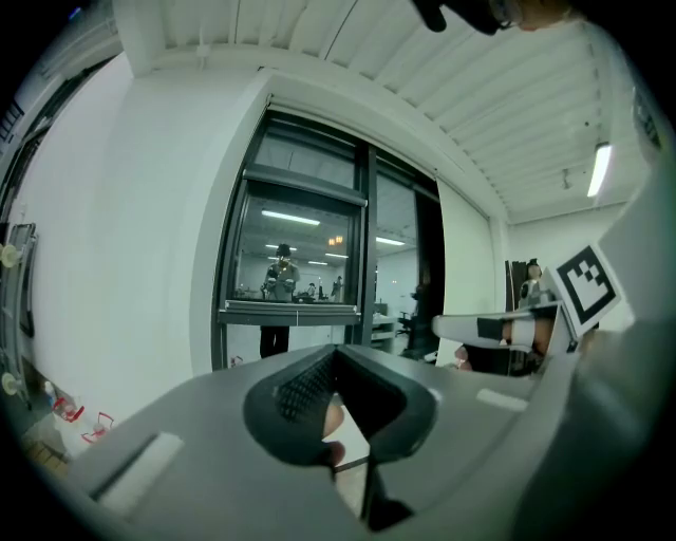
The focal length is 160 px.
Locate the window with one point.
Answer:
[296,242]

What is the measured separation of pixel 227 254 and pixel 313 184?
61.6cm

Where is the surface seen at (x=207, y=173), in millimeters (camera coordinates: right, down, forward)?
(-493, -361, 444)

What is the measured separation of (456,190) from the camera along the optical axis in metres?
1.522

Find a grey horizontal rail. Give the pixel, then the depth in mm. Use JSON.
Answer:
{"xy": [292, 310], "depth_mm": 800}

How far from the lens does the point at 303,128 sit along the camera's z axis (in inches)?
39.94

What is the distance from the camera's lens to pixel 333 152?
1.174 m

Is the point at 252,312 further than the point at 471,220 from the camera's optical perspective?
No

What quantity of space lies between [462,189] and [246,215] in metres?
2.222

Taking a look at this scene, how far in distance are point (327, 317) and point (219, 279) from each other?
1.989 feet

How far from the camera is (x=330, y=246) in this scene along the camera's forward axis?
0.980m

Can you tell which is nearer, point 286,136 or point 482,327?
point 482,327

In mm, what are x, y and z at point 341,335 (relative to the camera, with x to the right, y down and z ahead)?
(22, 451, 1035)

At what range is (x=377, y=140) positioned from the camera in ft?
3.520

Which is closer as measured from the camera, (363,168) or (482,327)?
(482,327)

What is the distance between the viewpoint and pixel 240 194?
726 millimetres

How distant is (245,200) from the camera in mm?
769

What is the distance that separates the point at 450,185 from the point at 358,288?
1.642m

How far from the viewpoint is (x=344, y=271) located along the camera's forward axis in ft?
3.300
